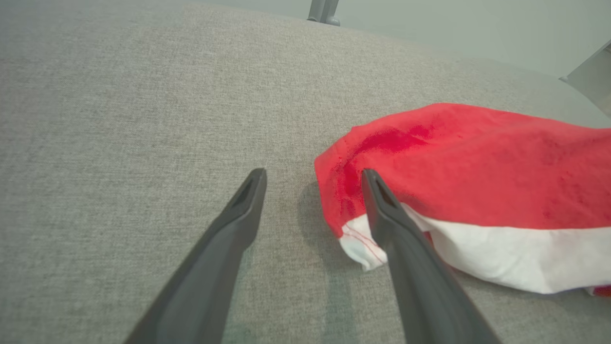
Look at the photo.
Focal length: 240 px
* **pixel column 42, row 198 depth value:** 4.4 inches
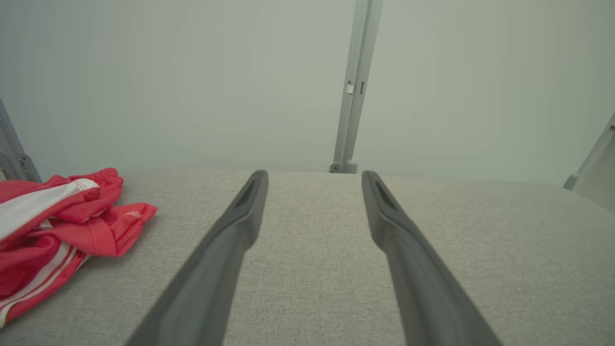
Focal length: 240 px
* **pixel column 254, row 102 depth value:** 26.7 inches
